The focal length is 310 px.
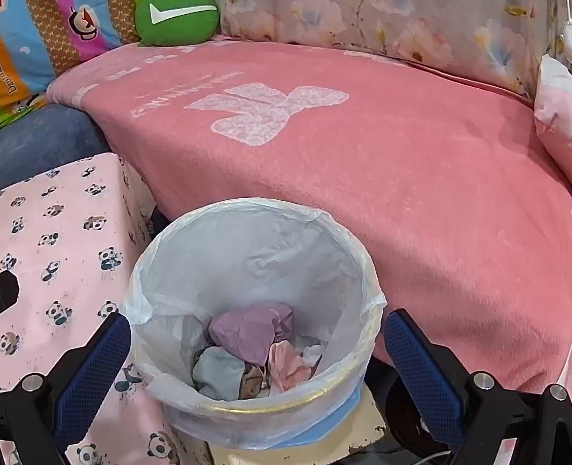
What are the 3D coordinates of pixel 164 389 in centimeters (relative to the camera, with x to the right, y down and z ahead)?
(-8.9, 12.0, 20.4)

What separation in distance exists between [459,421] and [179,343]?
0.362 metres

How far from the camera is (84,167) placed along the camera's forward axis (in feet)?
1.560

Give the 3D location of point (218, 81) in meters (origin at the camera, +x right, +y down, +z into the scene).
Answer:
(-0.144, -0.336, 0.632)

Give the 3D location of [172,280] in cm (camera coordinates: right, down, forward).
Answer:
(-13.4, 5.7, 35.2)

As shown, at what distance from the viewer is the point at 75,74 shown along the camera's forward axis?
32.35 inches

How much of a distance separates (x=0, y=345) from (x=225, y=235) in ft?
1.030

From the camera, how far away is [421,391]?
0.082m

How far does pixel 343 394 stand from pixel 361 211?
18.8 cm

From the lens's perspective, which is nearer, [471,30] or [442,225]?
[442,225]

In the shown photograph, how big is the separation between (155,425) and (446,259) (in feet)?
0.999

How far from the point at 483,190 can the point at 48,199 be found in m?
0.650

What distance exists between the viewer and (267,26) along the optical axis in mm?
980

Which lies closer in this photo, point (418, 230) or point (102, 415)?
point (102, 415)

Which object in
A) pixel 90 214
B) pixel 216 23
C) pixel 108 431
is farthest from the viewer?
pixel 216 23

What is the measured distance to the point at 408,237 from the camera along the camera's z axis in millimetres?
308

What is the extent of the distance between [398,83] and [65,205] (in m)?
0.713

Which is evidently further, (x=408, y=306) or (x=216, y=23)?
(x=216, y=23)

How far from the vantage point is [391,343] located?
10.6 cm

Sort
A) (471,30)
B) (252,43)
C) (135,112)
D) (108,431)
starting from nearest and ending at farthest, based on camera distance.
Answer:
(108,431), (135,112), (471,30), (252,43)

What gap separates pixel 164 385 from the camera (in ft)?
0.679

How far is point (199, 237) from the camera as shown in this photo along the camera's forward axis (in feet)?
1.218

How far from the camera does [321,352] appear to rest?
432 mm
